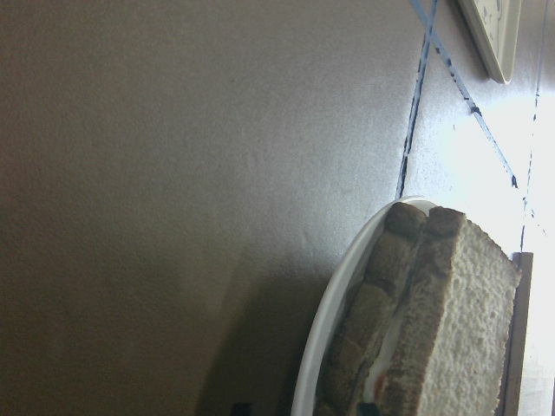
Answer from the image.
Q: Camera-to-point 400,373 range, in m?
A: about 0.166 metres
Q: Point 400,373 from point 159,230, distance, in m?
A: about 0.112 metres
Q: Give the depth of point 179,402 relative to the camera. [m]
A: about 0.147 metres
Q: What's the camera's distance to point 213,119, in m?
A: about 0.155 metres
Q: So how far away from us is point 159,230 in this picture, in m?
A: about 0.140 metres
Q: Are the camera and point 375,354 separated by more than 0.4 metres? Return a boolean.
A: false
Q: how far point 179,402 from point 213,119
[m]
A: about 0.106 metres
Q: Work out how far point 306,59 is from the camera's viewpoint. [m]
A: about 0.196 metres
